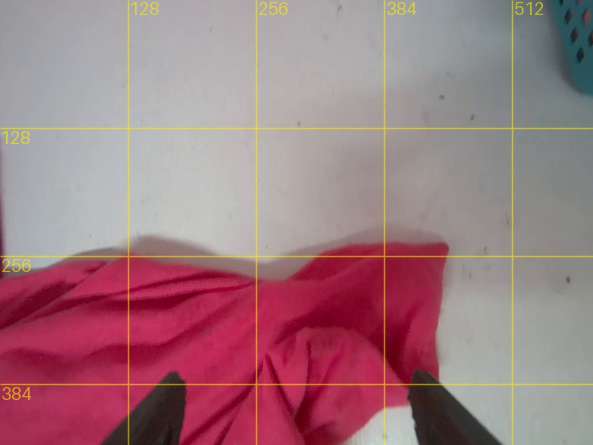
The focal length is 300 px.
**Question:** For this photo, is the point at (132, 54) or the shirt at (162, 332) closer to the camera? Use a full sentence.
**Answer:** The nearer to the camera, of the point at (132, 54) and the shirt at (162, 332), is the shirt at (162, 332).

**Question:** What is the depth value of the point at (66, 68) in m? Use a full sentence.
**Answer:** As far as I can tell, the point at (66, 68) is 0.269m from the camera.

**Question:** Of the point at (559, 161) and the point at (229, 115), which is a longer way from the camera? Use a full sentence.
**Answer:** Measured from the camera, the farther of the point at (559, 161) and the point at (229, 115) is the point at (229, 115).

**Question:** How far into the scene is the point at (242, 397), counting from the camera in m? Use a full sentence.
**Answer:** Measured from the camera, the point at (242, 397) is 0.182m away.

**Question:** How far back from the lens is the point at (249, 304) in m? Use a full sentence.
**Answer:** The range from the camera to the point at (249, 304) is 0.183m.

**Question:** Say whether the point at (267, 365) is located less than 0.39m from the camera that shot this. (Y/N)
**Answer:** Y

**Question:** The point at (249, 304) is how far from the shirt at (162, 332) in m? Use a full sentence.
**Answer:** The actual distance between the shirt at (162, 332) and the point at (249, 304) is close to 0.066m.

